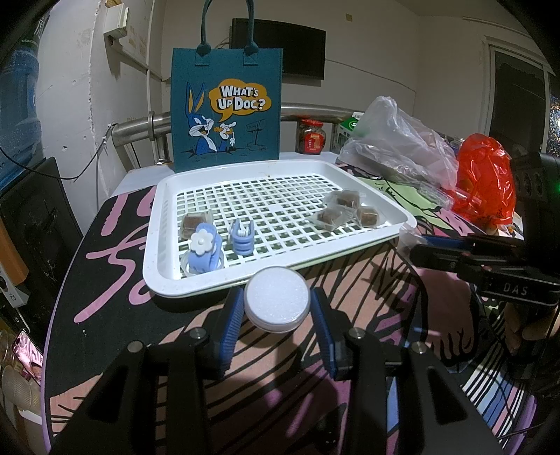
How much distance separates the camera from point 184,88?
34.7 cm

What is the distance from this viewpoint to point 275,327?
109 millimetres

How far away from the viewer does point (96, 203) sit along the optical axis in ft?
1.184

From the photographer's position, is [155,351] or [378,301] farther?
[378,301]

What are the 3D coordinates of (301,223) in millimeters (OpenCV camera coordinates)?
(29, -16, 262)

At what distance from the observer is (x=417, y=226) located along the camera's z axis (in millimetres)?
295

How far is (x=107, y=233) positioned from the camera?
240 mm

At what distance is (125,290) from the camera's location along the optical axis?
0.171 metres

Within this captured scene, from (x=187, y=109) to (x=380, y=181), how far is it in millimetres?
460

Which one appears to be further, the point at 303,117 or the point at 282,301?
the point at 303,117

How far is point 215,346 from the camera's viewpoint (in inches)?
2.83

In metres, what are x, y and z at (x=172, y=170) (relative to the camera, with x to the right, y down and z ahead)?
(-0.248, -0.157, 0.450)

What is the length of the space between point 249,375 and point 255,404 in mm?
23

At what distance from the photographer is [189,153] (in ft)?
1.420

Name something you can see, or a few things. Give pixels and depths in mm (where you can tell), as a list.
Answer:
- white slotted plastic tray [157, 252]: 171 mm
- clear plastic bag [395, 143]
- small round white-lidded jar [277, 303]: 114 mm

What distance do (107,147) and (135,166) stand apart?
0.237 meters

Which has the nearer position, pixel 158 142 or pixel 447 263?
pixel 447 263

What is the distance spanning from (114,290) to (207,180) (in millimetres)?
233
